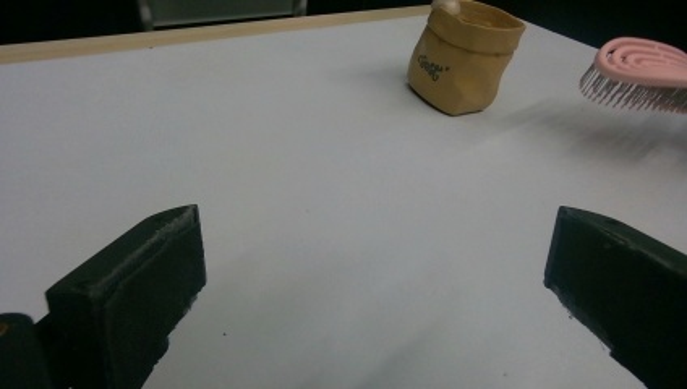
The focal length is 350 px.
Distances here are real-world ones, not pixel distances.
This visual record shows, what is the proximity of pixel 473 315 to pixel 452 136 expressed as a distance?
0.163 meters

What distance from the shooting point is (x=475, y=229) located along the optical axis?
21.7 centimetres

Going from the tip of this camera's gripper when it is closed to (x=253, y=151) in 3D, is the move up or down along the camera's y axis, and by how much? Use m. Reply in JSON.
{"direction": "up", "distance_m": 0.037}

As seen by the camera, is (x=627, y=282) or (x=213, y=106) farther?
(x=213, y=106)

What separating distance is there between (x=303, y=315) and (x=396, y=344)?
4.4cm

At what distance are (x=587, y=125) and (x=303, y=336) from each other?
13.60 inches

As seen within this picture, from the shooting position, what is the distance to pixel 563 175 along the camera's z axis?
0.900 ft

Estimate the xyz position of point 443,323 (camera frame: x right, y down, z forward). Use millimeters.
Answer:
(48, 62, 168)

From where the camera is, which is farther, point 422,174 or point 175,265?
point 422,174

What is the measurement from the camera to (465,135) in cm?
29.8

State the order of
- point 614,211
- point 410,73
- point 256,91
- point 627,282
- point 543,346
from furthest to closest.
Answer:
point 410,73, point 256,91, point 614,211, point 543,346, point 627,282

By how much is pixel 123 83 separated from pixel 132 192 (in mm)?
132

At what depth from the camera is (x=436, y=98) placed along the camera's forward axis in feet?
1.018

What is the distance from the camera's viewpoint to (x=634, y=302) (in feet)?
0.220

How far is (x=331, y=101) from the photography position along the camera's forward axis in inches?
12.05

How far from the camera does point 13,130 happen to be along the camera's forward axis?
22.4 cm

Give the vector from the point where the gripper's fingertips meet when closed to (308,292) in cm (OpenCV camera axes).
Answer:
(-2.6, 4.0, 5.7)

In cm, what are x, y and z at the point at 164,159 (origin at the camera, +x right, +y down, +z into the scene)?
(-11.5, -2.3, 22.4)

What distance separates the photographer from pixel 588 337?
0.173 metres

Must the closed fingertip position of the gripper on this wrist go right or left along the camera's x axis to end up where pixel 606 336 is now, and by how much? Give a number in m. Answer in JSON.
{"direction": "right", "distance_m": 0.045}

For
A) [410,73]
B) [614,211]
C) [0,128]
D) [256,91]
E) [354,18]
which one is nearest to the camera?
[0,128]

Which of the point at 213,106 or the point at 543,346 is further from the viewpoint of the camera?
the point at 213,106

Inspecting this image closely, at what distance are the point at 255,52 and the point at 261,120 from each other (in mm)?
124

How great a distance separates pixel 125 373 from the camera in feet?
0.191

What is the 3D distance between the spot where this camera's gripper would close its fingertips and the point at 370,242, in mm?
87

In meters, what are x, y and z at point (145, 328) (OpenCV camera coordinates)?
(-0.036, 0.024, 0.063)

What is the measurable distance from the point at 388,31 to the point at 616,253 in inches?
17.63
